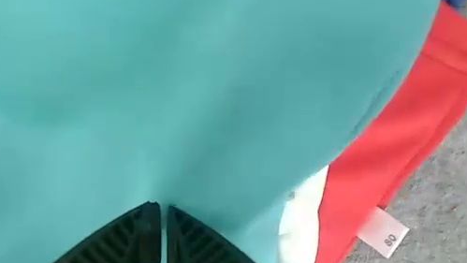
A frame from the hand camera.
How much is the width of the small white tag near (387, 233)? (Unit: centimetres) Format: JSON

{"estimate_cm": 1.7}

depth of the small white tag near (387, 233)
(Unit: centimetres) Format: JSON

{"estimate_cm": 18.4}

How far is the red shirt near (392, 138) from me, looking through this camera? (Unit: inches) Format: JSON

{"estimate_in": 6.9}

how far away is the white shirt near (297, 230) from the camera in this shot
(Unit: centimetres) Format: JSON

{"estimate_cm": 16.9}

